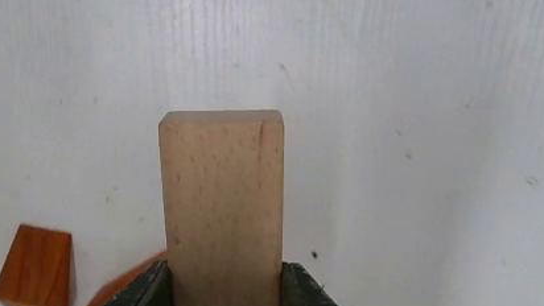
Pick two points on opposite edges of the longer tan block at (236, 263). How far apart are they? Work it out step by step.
Real span ~ 2.9 cm
Opposite edges: (168, 263), (280, 263)
Span in the image = 280 - 168 = 112 px
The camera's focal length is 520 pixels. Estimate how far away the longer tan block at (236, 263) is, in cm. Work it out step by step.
Depth = focal length * real span / span in the image = 520 * 2.9 / 112 = 13.5 cm
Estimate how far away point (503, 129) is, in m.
0.240
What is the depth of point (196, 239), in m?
0.133
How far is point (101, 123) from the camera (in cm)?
25.6
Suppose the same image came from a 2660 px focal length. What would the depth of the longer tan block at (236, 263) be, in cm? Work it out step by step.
Depth = focal length * real span / span in the image = 2660 * 2.9 / 112 = 68.9 cm
